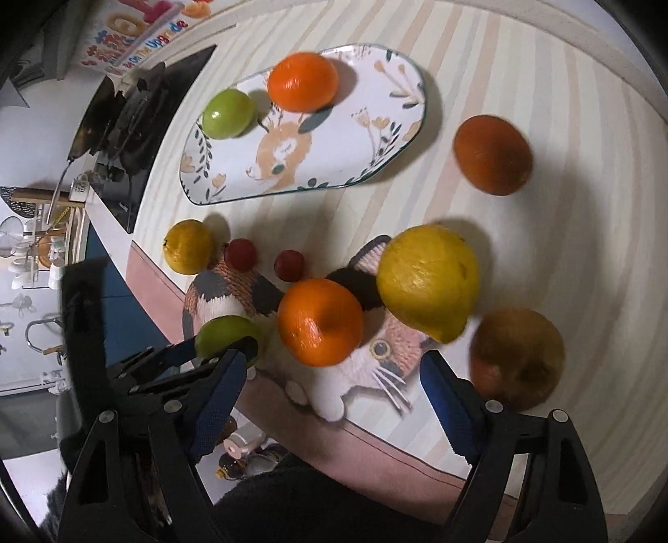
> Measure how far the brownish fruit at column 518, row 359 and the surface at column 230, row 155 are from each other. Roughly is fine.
31 cm
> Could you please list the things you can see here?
Orange, green, yellow, brownish and small red fruits, a patterned plate, a striped table covering with a cat picture, a gripper, and a stove with pans.
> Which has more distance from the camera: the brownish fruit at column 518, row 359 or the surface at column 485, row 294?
the surface at column 485, row 294
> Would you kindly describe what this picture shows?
A black gripper is held over a striped tabletop with colourful fruit scattered around a decorated plate, with a kitchen in the background.
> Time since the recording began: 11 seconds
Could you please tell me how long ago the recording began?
11 seconds
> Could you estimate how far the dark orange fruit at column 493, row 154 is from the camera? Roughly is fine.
11 cm
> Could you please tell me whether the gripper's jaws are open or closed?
Open
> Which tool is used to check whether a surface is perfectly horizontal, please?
A spirit level
